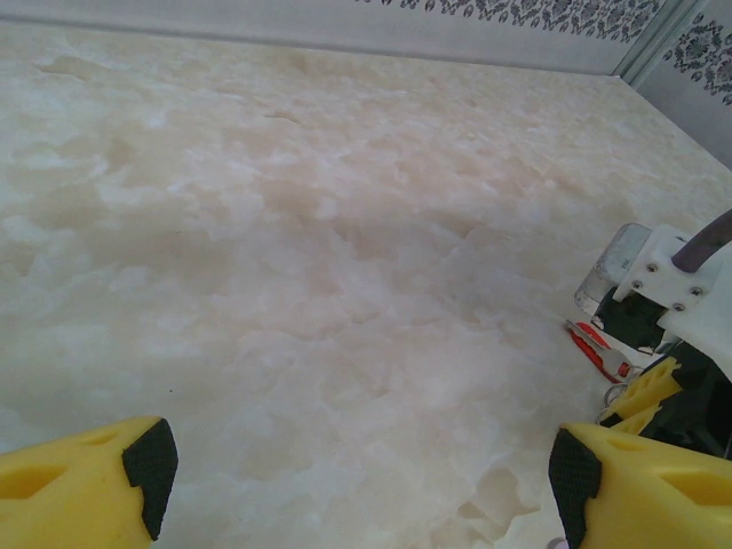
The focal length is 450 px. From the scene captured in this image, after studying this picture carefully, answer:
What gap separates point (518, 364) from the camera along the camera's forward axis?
10.97 inches

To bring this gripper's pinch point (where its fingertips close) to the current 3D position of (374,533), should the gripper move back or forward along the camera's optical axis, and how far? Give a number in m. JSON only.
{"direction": "forward", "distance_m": 0.101}

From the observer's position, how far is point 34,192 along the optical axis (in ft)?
0.824

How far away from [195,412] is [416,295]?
14.9 cm

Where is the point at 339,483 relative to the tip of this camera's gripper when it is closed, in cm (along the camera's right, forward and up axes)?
(-1.0, 11.0, -5.9)

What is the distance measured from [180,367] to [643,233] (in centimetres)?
21.6

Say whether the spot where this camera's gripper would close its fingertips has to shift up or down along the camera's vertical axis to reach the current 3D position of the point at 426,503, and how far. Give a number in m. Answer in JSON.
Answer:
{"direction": "down", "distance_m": 0.071}

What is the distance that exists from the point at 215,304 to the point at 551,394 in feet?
0.669

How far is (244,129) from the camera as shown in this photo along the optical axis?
0.341 meters

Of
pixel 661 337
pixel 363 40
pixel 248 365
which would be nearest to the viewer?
pixel 661 337

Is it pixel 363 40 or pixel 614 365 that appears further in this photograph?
pixel 363 40

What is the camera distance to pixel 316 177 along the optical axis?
33.0 cm

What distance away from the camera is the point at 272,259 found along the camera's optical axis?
27.2 centimetres

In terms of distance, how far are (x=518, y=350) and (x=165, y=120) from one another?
11.42 inches

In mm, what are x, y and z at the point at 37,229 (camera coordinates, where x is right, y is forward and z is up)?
(-171, 237, 26)

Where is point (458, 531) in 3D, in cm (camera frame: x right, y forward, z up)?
(4.6, 20.6, -11.7)

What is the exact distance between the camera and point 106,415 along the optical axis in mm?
192

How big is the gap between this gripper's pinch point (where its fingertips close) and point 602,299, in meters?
0.129

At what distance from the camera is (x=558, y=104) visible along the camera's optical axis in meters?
0.554

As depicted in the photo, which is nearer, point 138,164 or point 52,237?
point 52,237

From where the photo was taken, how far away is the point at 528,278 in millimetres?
331

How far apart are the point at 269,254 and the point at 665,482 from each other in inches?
9.20

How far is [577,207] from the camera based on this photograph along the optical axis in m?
0.415

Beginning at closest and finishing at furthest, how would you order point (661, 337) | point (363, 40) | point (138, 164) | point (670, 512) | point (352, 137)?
point (670, 512) → point (661, 337) → point (138, 164) → point (352, 137) → point (363, 40)

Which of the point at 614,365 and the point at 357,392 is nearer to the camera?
the point at 357,392

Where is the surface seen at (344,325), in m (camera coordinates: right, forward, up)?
(-0.008, 0.258, -0.027)

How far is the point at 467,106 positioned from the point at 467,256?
0.743ft
